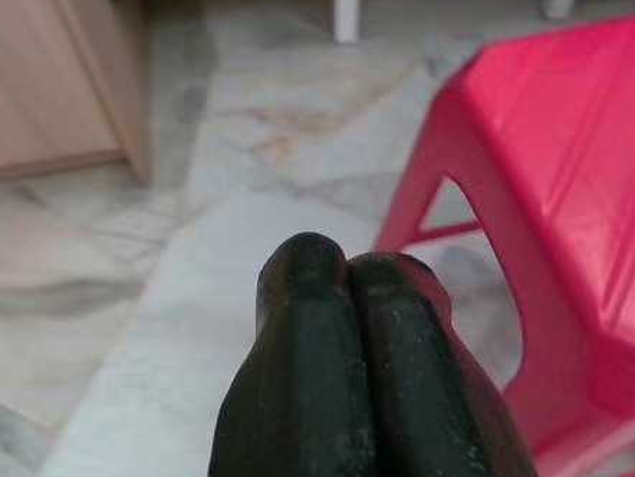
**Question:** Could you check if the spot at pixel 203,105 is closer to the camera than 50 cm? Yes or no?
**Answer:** No.

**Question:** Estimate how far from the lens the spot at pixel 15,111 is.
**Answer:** 73.2 cm.

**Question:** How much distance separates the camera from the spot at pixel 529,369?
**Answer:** 37.8 cm.

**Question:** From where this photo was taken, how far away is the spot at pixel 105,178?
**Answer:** 91.0 cm.

